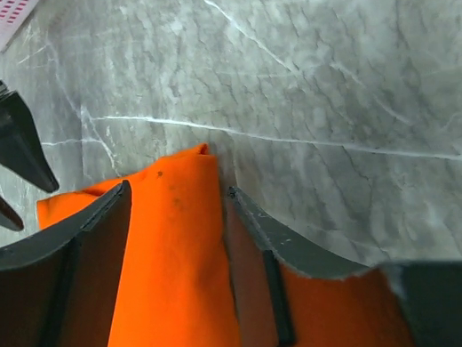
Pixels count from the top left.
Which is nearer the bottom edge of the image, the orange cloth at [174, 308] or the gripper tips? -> The orange cloth at [174, 308] is nearer the bottom of the image than the gripper tips.
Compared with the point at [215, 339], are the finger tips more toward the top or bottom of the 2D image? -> The finger tips are nearer the top of the 2D image than the point at [215, 339].
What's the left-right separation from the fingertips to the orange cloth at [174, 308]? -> Measured left/right from the fingertips, the orange cloth at [174, 308] sits 0.003 metres left.
